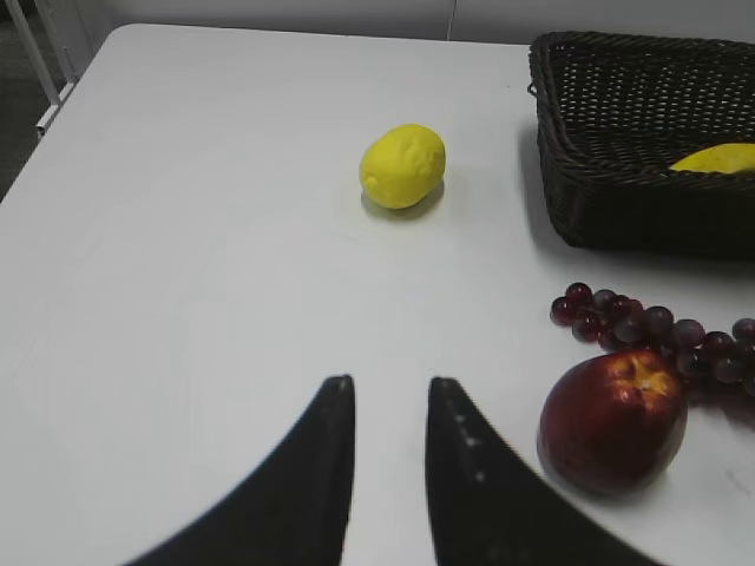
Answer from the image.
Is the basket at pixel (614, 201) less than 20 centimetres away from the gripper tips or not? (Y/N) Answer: N
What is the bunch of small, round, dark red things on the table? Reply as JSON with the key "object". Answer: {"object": "grapes"}
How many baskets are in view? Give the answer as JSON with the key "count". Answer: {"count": 1}
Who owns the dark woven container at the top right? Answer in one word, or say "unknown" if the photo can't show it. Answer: Unknown
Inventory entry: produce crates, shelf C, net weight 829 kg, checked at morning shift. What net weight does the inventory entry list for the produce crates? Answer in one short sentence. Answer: The listed net weight is 829 kg.
